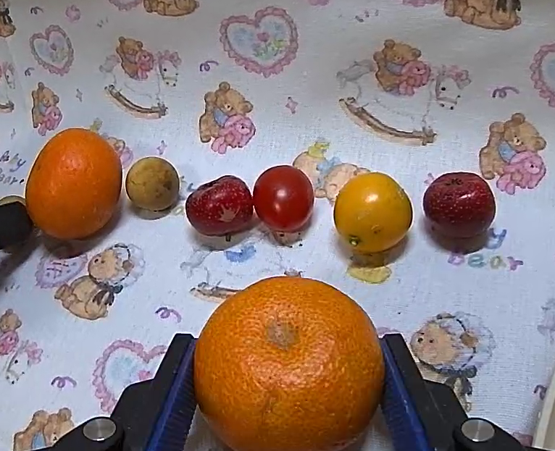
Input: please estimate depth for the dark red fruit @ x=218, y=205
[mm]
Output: 163 mm.
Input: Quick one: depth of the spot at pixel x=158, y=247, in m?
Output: 0.181 m.
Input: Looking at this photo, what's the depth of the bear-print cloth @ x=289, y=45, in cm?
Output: 17.7 cm.
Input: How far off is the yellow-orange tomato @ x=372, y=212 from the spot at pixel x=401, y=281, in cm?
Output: 2.7 cm.
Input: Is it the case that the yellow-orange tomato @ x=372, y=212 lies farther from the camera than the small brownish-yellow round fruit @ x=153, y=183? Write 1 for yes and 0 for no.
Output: 0
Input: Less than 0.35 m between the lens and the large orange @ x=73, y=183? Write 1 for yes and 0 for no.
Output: 1
